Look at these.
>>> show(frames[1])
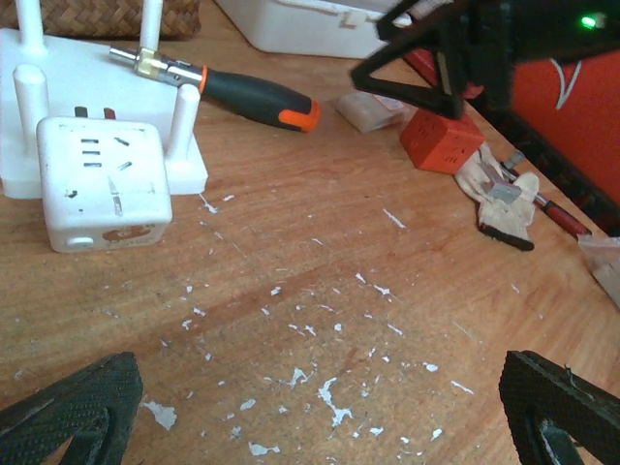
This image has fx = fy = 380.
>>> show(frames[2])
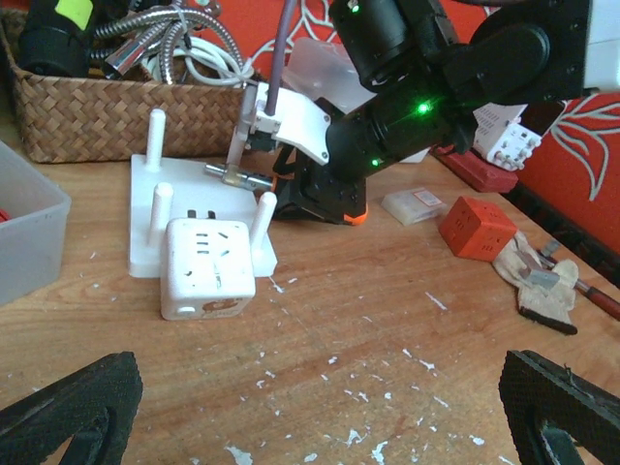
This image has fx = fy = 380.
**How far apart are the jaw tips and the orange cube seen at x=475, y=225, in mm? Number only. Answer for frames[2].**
413

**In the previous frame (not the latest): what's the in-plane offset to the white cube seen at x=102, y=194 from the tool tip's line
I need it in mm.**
105 left and 12 up

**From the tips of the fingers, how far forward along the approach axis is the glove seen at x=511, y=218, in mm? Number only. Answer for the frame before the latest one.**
336

